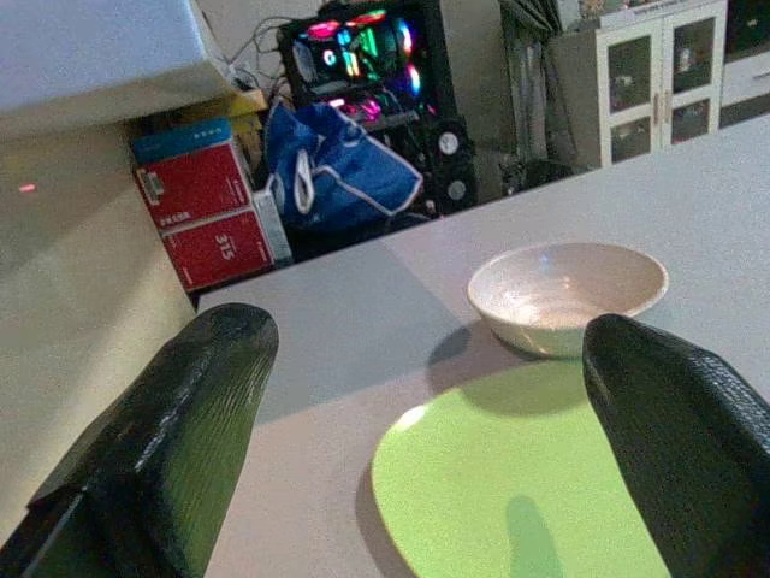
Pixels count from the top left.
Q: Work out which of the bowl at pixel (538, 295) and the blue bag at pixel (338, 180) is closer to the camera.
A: the bowl
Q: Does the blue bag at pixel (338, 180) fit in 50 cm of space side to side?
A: yes
